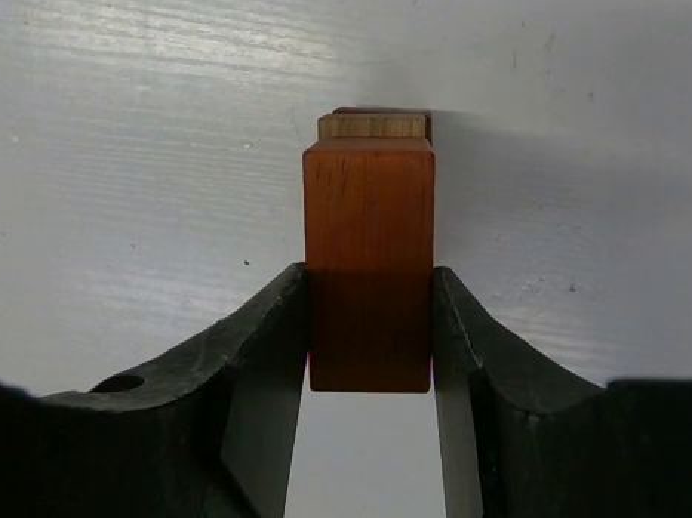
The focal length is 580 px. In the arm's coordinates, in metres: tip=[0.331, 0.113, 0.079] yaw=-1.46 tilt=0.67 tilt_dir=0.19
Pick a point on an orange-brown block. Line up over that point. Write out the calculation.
Orange-brown block: at (368, 187)
Going straight down, the gripper lands at: (369, 280)
Error right in the image ≈ 0.001 m
Error up in the image ≈ 0.026 m
Image right, in the arm's axes = (cos(yaw), sin(yaw)) = (cos(-1.46), sin(-1.46)) = (0.111, -0.994)
Image up, in the arm's axes = (-sin(yaw), cos(yaw)) = (0.994, 0.111)
Move = error right * image right + error up * image up = 0.001 * (0.111, -0.994) + 0.026 * (0.994, 0.111) = (0.026, 0.002) m
Goal = tip + move = (0.331, 0.113) + (0.026, 0.002) = (0.357, 0.115) m
Length of the move = sqrt(0.026^2 + 0.002^2) = 0.026 m
Lined up already (within 0.02 m)? 0.026 >= 0.02, so no
